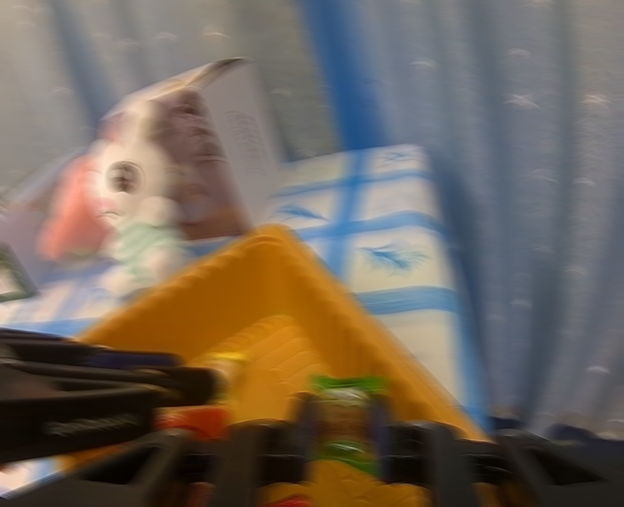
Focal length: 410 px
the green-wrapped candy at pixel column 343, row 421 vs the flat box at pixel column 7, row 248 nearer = The green-wrapped candy.
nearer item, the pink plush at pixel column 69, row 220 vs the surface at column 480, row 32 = The surface at column 480, row 32.
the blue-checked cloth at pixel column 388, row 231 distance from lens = 41 cm.
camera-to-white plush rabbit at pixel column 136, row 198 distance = 39 cm.
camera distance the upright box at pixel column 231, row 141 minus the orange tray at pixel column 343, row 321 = 21 cm.
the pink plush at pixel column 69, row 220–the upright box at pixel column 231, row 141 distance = 26 cm.
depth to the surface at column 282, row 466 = 8 cm.
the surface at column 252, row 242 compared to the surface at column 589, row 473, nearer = The surface at column 589, row 473.
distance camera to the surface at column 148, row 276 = 38 cm.
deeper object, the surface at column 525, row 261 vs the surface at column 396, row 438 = The surface at column 525, row 261.
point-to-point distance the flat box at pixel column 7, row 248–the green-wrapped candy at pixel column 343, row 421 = 59 cm.
